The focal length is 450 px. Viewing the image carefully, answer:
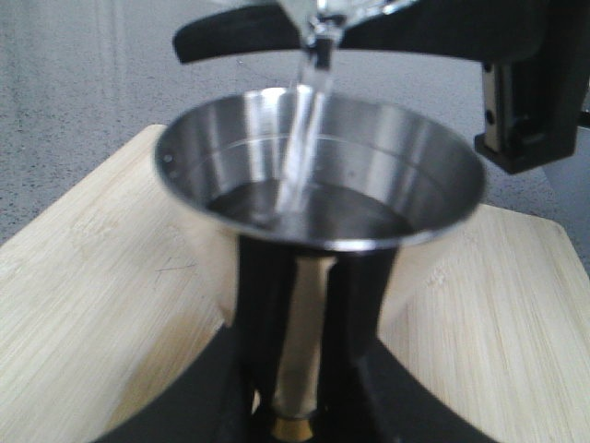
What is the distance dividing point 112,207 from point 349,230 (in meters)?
0.177

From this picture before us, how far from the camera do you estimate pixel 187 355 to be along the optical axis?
16.5 cm

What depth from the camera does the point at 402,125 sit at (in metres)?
0.077

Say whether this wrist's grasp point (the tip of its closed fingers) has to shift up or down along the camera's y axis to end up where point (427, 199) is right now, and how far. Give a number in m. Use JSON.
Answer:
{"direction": "up", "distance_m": 0.034}

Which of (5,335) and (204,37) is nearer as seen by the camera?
(204,37)

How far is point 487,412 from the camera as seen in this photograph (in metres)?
0.167

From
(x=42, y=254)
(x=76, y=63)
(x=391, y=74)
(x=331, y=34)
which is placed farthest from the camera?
(x=391, y=74)

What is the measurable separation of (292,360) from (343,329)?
1.3 cm

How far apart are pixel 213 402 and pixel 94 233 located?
161 mm

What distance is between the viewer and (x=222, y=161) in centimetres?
8.1

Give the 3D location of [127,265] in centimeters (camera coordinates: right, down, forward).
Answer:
(-7.2, 2.7, 19.6)

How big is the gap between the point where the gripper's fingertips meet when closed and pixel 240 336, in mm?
53

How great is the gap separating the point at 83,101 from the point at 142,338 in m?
0.251

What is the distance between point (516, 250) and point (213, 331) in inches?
6.91

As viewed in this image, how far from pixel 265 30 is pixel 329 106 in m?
0.020

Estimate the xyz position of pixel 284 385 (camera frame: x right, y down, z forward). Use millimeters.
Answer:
(-2, 30, 76)

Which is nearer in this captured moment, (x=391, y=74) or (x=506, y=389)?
(x=506, y=389)

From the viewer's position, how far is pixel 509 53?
8.4 cm

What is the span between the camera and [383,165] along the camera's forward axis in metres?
0.079

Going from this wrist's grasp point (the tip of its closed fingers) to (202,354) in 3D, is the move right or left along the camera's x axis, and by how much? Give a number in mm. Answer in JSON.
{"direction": "left", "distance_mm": 17}

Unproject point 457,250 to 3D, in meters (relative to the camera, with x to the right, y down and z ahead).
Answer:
(0.087, 0.026, 0.246)

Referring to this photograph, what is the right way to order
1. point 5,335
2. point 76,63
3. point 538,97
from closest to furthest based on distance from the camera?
point 538,97 < point 5,335 < point 76,63

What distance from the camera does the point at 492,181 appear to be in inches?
14.26

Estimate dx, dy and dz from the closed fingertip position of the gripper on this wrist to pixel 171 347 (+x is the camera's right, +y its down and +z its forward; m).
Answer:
(-0.045, 0.020, 0.051)

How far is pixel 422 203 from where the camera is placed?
0.075 m

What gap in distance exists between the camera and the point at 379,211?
79mm
